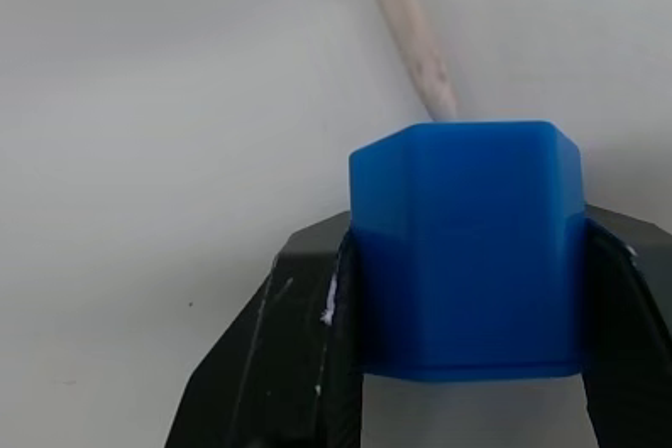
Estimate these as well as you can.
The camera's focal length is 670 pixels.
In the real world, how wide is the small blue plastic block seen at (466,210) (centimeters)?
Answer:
Approx. 2.8 centimeters.
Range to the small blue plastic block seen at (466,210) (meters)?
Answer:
Approx. 0.078 meters.
